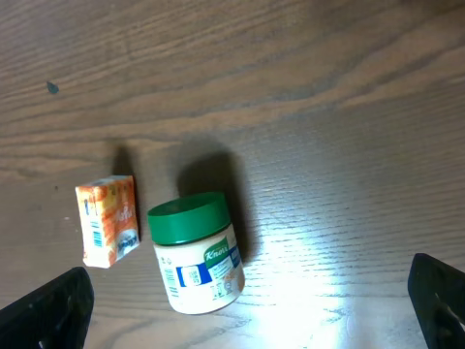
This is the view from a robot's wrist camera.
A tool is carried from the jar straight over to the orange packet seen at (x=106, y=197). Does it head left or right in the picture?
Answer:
Left
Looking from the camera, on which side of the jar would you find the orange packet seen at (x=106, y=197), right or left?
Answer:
Left
